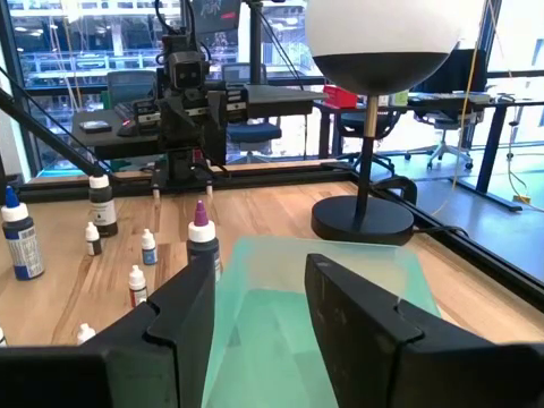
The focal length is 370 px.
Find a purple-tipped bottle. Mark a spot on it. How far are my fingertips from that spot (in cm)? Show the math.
Where the fingertips would meet: pixel (264, 268), depth ~ 10.9 cm
Purple-tipped bottle: pixel (202, 244), depth ~ 36.9 cm
Forward = object depth - fingertip depth = 36.9 - 10.9 = 26.0 cm
Right of the fingertips ~ -3.7 cm
Down from the fingertips ~ 2.0 cm
Total distance = sqrt(forward**2 + right**2 + down**2) = sqrt(26.0**2 + (-3.7)**2 + 2.0**2) = 26.3 cm
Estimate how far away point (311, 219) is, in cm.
62.2
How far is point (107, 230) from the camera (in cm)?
57.5
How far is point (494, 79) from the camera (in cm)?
346.8
